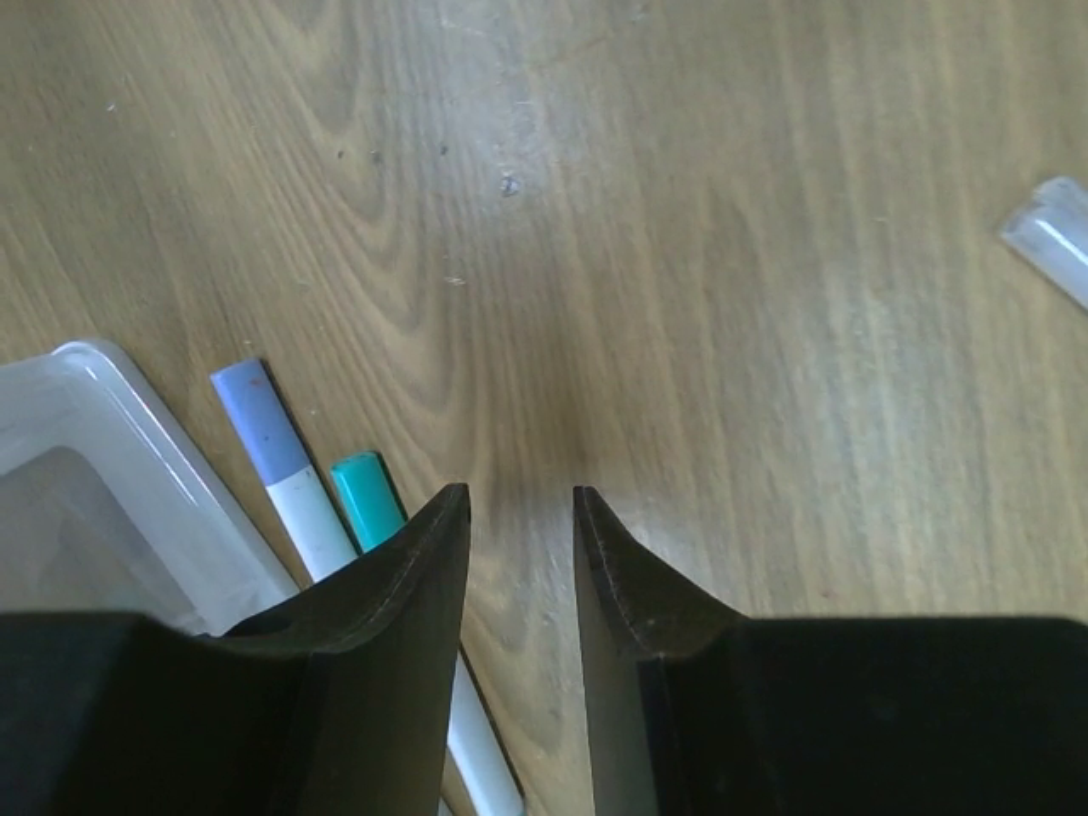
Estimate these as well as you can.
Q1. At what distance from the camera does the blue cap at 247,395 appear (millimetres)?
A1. approximately 162 millimeters

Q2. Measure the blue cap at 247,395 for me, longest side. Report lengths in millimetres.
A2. approximately 30 millimeters

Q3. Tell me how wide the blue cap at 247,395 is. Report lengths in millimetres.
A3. approximately 12 millimeters

